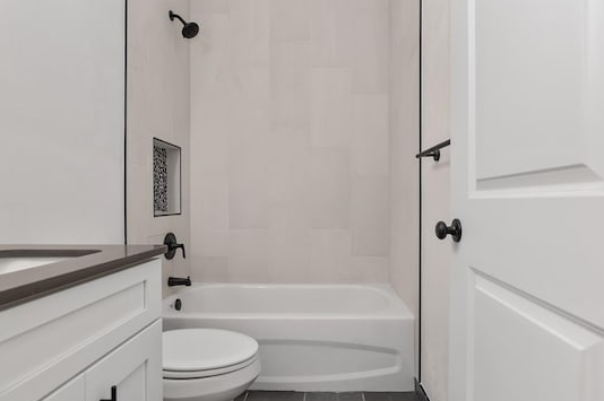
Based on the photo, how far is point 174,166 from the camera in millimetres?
2709

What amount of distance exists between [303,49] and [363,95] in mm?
532

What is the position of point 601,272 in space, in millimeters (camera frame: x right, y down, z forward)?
(352, 85, 462)

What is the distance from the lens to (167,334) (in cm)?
177

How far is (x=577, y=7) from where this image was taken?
508 millimetres

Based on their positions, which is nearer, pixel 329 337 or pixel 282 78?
pixel 329 337

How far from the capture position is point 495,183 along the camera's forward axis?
29.5 inches

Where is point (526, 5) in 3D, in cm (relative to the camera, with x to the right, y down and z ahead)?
(36, -31, 63)

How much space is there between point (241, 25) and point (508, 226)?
8.65 ft

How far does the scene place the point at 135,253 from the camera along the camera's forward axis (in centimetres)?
91

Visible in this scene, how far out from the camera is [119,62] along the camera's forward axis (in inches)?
74.6

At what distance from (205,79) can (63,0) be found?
4.58ft

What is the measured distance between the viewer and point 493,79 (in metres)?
0.75

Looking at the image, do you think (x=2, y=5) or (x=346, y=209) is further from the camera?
(x=346, y=209)

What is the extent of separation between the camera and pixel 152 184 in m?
2.25

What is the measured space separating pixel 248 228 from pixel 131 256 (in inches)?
79.2

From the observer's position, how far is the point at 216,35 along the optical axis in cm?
286

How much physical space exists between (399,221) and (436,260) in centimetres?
79

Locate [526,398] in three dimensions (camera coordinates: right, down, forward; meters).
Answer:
(0.36, 0.31, 0.63)

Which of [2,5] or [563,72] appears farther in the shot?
[2,5]

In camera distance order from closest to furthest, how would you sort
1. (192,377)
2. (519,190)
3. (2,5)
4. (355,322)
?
(519,190), (2,5), (192,377), (355,322)

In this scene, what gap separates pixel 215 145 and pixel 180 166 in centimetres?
31

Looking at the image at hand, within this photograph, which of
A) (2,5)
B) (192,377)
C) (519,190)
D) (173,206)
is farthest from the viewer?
(173,206)
